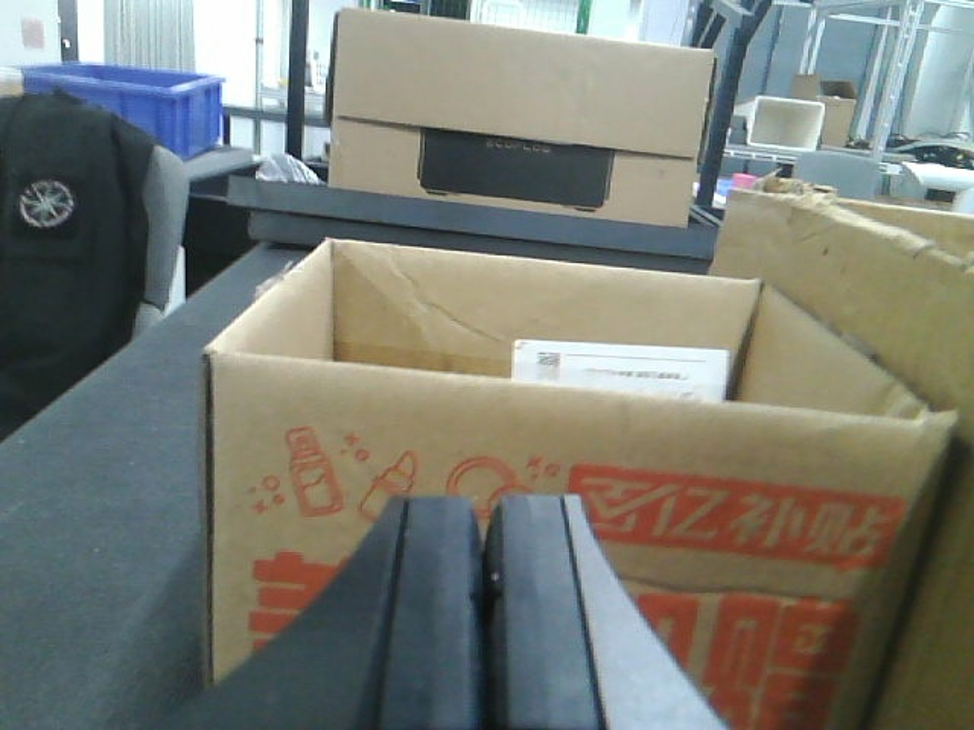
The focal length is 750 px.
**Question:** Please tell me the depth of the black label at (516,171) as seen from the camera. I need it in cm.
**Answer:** around 93.5 cm

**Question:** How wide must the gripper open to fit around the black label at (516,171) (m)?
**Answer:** around 0.071 m

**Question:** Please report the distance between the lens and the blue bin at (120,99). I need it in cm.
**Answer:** around 127.6 cm

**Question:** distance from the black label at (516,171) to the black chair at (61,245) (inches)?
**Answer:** around 22.7 in

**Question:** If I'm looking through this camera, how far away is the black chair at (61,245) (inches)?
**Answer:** around 37.5 in

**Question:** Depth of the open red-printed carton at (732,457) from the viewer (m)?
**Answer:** around 0.205 m

